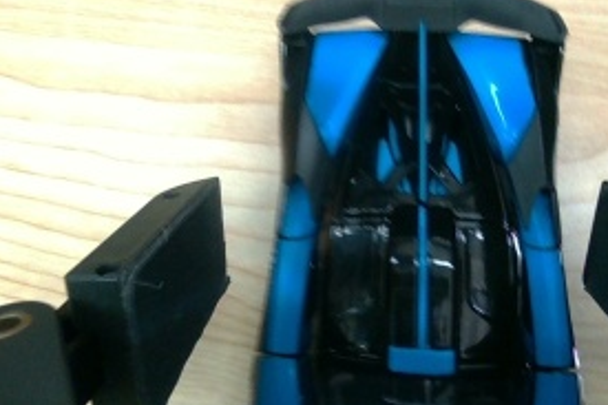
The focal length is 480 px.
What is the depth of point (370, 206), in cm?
9.0
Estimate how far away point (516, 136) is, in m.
0.091
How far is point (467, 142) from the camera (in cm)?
9.2
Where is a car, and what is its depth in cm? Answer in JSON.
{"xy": [418, 355], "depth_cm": 8.1}
